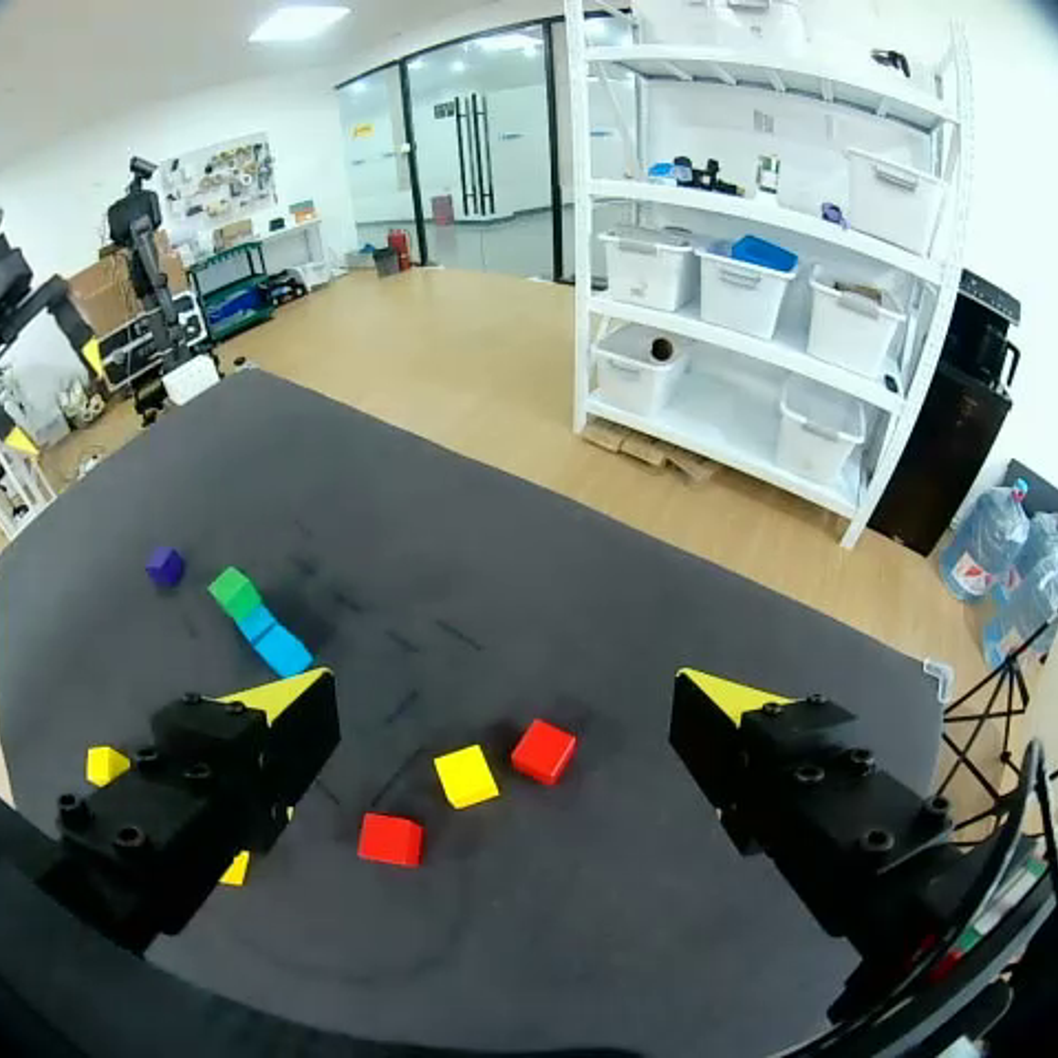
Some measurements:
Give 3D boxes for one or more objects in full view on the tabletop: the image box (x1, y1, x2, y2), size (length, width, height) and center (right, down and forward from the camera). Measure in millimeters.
- green cube: [207, 566, 262, 622], [35, 32, 57], [-240, 70, 343] mm

